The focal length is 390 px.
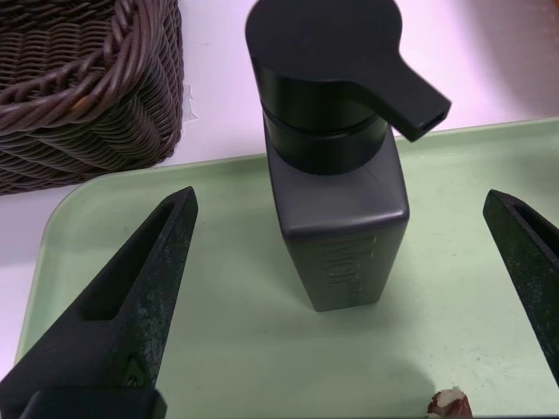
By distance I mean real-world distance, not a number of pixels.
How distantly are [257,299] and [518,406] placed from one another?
0.125 meters

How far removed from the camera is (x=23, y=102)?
14.2 cm

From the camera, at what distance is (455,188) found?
203 mm

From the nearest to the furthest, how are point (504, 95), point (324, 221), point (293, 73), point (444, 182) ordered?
point (293, 73), point (324, 221), point (444, 182), point (504, 95)

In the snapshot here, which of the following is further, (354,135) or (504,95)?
(504,95)

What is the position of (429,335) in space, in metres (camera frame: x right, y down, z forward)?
(0.070, 0.058, 0.173)

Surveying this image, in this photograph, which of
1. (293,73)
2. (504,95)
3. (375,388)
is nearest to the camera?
(293,73)

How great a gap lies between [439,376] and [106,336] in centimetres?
14.7

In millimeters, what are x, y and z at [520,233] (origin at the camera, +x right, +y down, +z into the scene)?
(65, 7, 98)

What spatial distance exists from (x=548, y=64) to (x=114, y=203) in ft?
0.925

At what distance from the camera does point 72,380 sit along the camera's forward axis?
0.065m

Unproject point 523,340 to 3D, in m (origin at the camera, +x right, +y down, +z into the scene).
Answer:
(0.111, 0.059, 0.165)

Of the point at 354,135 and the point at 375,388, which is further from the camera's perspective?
the point at 375,388

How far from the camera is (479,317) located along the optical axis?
0.173 meters

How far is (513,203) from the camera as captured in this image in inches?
4.20

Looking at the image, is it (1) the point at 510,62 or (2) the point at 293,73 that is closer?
(2) the point at 293,73

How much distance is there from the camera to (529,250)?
0.094m

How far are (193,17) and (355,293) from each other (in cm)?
25.6

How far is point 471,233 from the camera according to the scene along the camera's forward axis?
0.626 ft

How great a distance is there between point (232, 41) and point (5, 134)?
0.185 m

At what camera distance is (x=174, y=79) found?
0.222 m

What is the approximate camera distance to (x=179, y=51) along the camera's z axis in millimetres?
266

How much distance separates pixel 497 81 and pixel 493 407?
0.620ft
